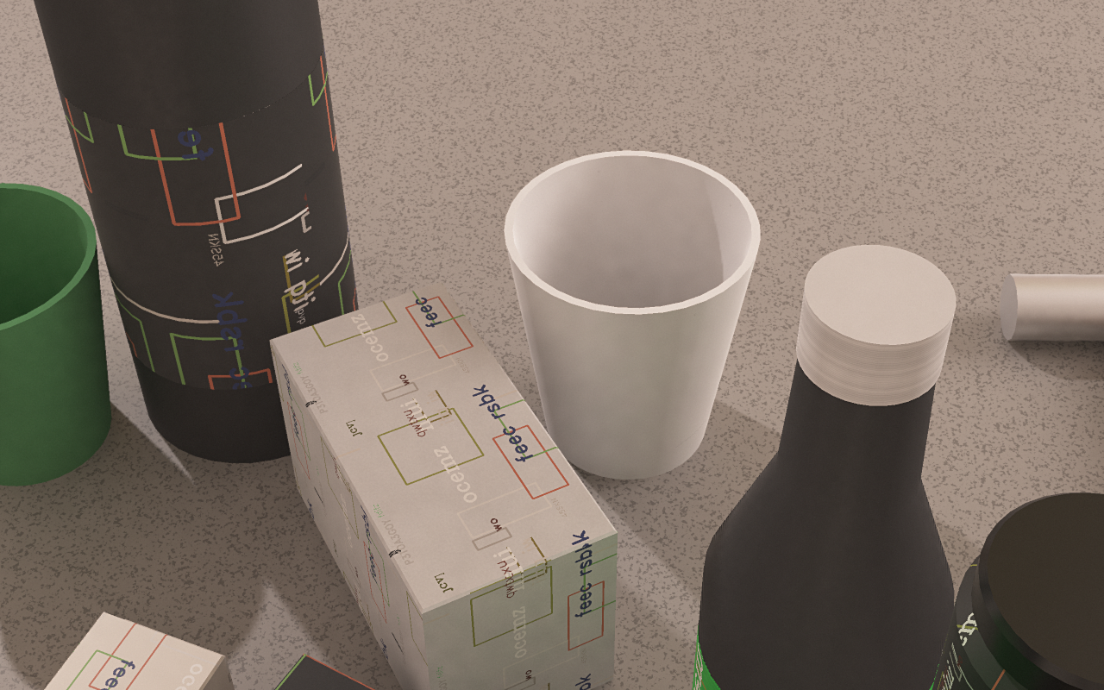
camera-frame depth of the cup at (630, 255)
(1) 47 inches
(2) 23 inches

2

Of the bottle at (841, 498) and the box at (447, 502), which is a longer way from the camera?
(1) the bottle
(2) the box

2

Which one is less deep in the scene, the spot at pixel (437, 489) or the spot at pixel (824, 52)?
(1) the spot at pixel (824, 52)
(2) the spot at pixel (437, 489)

2

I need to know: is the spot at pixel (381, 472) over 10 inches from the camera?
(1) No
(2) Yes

2

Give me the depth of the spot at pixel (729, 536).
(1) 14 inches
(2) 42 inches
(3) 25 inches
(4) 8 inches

1

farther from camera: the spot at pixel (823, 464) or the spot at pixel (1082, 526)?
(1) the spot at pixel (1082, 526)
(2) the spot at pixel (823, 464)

1

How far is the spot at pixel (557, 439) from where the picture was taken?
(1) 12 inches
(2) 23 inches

2

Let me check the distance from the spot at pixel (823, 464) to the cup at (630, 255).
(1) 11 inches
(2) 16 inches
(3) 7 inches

1

